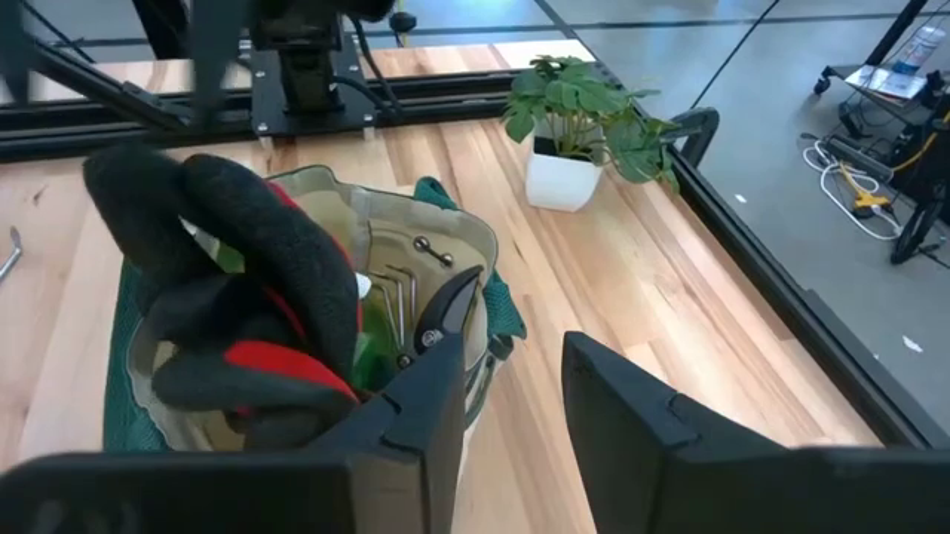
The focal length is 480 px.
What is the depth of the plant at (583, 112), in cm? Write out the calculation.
Actual size ≈ 13.3 cm
Edges: (512, 87), (660, 139)
Apparent size = √((660 - 512)² + (139 - 87)²) = 157 px
Depth = focal length × actual size / apparent size = 480 × 13.3 / 157 = 40.7 cm
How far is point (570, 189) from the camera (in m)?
0.45
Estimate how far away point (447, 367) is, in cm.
8.4
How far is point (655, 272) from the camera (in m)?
0.44
